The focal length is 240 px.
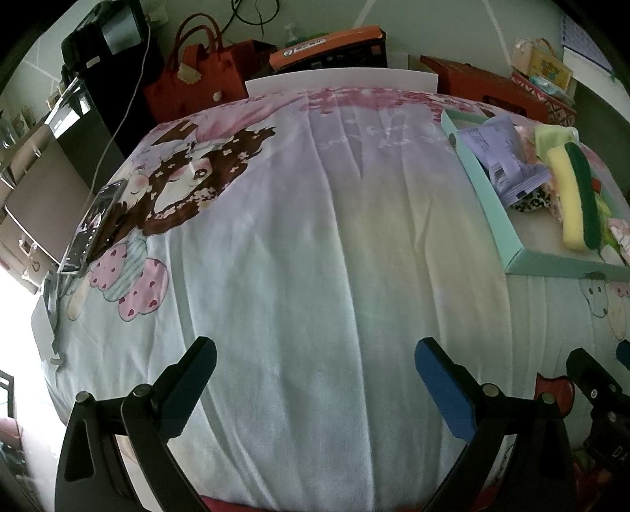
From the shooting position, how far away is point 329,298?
14.6cm

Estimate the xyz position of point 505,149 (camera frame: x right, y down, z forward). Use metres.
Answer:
(0.150, -0.095, 0.127)

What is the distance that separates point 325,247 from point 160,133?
44.5 cm

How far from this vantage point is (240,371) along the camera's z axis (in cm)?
12.9

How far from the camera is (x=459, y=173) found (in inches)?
7.71

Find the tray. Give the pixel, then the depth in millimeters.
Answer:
[492,205], 148 millimeters

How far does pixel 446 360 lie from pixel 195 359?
0.331ft

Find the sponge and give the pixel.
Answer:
(579, 197)

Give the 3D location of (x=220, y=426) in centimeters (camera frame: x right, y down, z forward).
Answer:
(-5.4, 9.0, 11.2)

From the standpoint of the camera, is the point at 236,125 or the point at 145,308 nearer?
the point at 145,308

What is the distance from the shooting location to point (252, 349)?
0.136m

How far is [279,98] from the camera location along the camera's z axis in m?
0.358

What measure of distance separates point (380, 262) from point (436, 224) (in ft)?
0.192

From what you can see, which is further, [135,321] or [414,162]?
[414,162]

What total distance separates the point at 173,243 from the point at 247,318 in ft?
0.365

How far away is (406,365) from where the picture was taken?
0.389ft

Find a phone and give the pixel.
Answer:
(94, 225)

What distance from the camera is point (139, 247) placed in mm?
201

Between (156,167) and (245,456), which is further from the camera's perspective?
(156,167)

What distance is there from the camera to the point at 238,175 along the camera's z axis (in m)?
0.230
